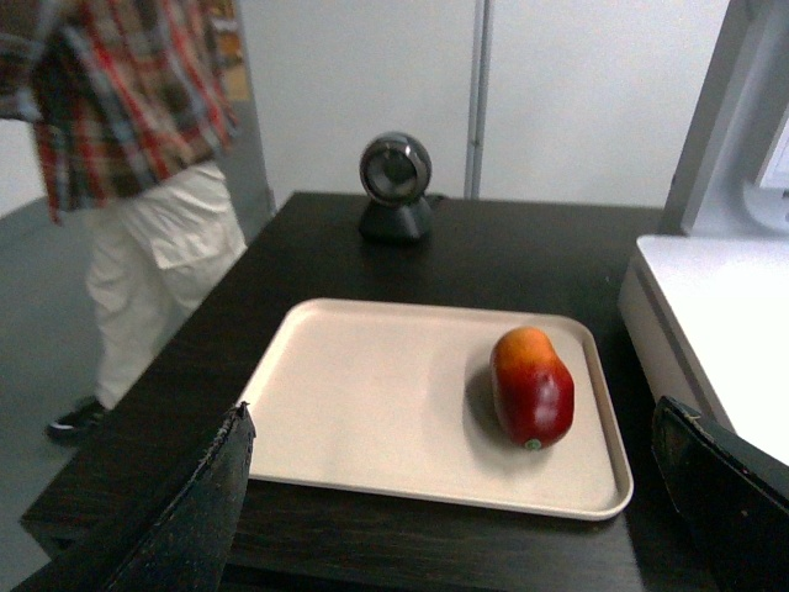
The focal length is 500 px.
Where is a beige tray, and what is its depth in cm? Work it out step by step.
Position in the image: (367, 394)
Edges: (252, 378), (615, 423)
Apparent span = √((615 − 252)² + (423 − 378)²) = 366 px
True span ≈ 30.2 cm
Depth = focal length × true span ÷ apparent span = 500 × 30.2 ÷ 366 = 41.3 cm
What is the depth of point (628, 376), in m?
0.438
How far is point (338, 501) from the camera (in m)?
0.348
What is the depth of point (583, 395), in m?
0.421
